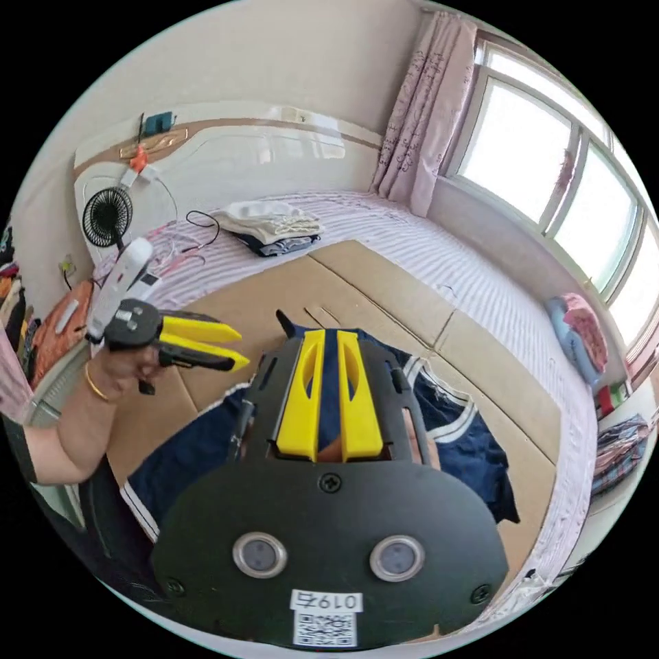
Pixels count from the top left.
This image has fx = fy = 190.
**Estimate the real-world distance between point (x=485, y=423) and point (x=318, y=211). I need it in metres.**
1.283 m.

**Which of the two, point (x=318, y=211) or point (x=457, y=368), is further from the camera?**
Point (x=318, y=211).

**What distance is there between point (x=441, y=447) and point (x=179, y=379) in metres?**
0.588 m.

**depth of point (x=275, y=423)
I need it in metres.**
0.066 m.

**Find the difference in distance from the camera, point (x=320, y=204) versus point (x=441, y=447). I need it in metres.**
0.801 m.

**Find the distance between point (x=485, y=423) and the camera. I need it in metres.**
0.380 m.

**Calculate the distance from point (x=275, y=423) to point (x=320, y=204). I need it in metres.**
1.412 m.

